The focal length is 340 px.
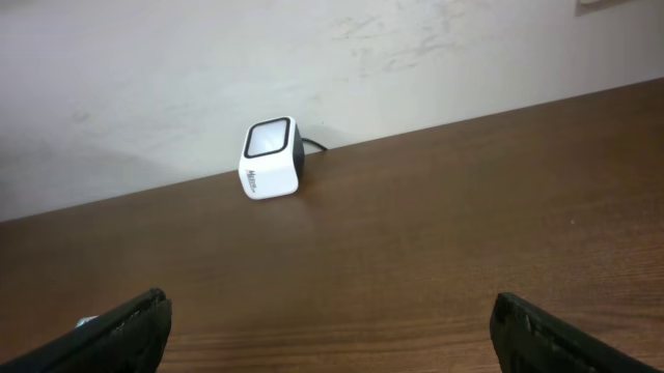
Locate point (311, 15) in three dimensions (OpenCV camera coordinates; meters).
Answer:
(-0.027, -0.269, 0.529)

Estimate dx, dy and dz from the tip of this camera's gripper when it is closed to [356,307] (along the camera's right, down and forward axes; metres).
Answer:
(0.025, 0.076, 0.210)

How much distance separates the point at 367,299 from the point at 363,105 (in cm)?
37.9

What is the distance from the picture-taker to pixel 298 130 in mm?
572

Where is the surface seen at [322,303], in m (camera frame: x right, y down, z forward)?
(-0.007, 0.112, 0.320)

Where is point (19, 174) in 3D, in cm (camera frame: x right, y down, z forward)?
(-66.1, -2.3, 71.1)

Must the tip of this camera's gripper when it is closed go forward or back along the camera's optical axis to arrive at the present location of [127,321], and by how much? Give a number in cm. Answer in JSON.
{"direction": "back", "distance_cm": 1.9}

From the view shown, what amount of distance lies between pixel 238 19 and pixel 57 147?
46.7 centimetres

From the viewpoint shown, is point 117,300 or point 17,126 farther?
point 17,126

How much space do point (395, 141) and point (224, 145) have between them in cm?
32.4

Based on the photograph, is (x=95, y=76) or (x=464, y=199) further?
(x=95, y=76)

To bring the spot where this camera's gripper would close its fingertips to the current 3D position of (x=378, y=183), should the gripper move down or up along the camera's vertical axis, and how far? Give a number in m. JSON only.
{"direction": "up", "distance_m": 0.037}

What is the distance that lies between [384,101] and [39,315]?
58.4 centimetres

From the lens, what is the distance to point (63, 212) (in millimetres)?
719

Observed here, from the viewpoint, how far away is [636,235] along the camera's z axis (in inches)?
11.40

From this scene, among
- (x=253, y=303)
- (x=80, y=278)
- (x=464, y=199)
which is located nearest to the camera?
(x=253, y=303)

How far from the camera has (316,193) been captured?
50.5 cm

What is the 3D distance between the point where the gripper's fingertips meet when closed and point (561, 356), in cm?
5.5

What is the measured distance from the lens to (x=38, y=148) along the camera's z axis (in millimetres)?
678

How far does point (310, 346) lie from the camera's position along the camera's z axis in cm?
28.3

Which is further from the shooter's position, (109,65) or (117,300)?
(109,65)

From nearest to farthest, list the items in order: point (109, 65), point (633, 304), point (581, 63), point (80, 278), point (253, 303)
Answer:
point (633, 304)
point (253, 303)
point (80, 278)
point (581, 63)
point (109, 65)

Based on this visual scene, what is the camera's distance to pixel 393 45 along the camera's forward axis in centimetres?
54.3

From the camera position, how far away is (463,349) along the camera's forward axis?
24.6cm

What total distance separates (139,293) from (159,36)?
0.413m

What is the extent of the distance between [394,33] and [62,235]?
693 mm

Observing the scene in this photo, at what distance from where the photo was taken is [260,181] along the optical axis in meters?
0.514
